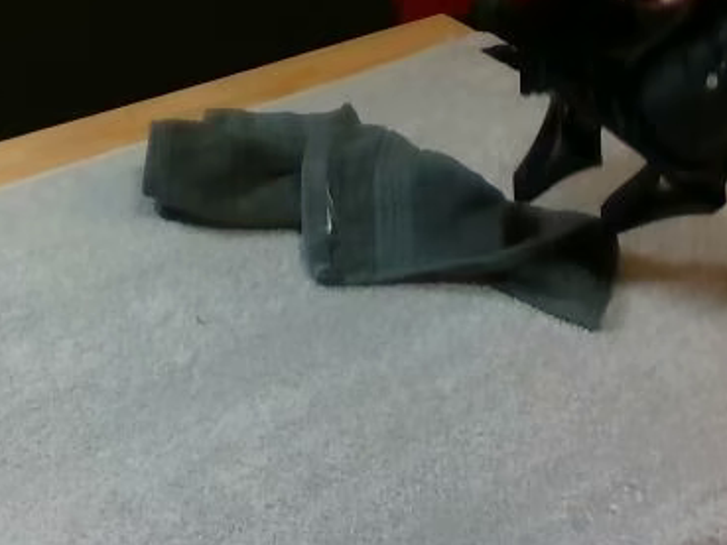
depth margin the spot at (263, 105) over the spot at (521, 185): 14 centimetres
camera-to-spot at (113, 168) distance: 75 centimetres
distance camera to the spot at (398, 217): 67 centimetres
distance from camera to the spot at (402, 266): 67 centimetres
estimated depth of the spot at (144, 6): 104 centimetres
